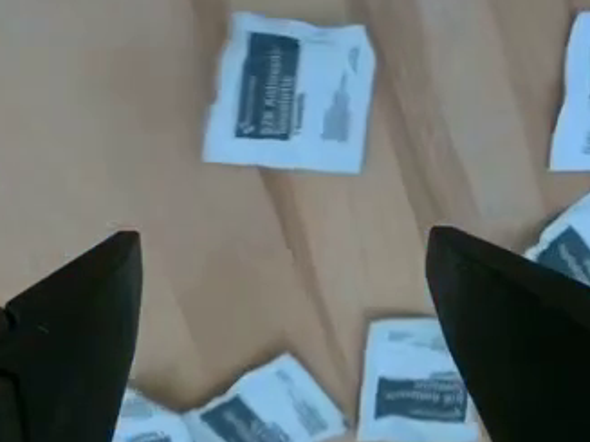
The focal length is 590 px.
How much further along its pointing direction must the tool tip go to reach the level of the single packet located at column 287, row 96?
9.4 centimetres
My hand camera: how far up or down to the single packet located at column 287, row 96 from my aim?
up by 0.4 centimetres
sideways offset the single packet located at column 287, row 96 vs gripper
right by 1.0 centimetres
